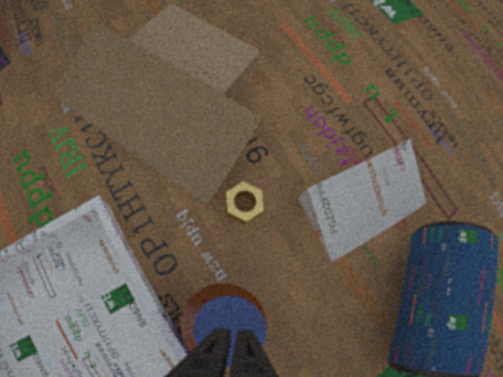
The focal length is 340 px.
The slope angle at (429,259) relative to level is 69 degrees.
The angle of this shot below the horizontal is 70 degrees.
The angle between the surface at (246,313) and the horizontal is 0 degrees.
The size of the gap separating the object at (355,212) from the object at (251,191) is 3.1cm.
